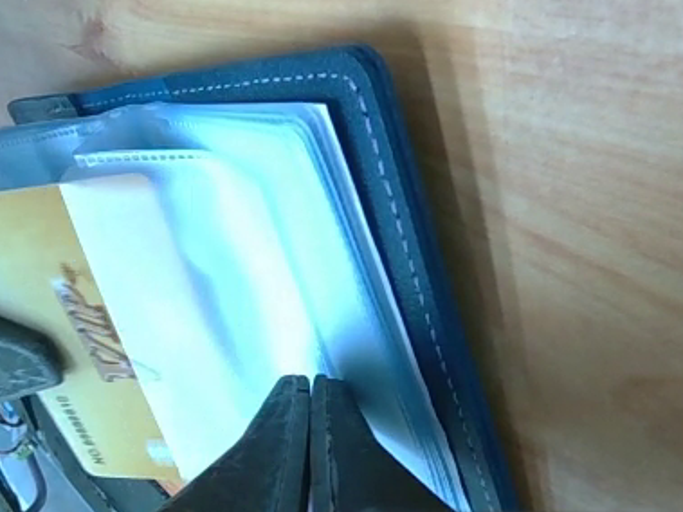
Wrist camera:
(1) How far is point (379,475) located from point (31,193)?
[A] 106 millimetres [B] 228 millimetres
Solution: [A] 106 millimetres
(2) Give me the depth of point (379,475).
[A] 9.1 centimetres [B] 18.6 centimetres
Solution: [A] 9.1 centimetres
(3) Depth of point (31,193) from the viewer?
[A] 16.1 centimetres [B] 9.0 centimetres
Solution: [A] 16.1 centimetres
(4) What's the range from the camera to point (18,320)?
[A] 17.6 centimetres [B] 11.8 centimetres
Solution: [A] 17.6 centimetres
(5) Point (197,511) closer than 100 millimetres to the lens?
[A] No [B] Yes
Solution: [B] Yes
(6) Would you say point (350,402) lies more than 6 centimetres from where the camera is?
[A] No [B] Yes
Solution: [B] Yes
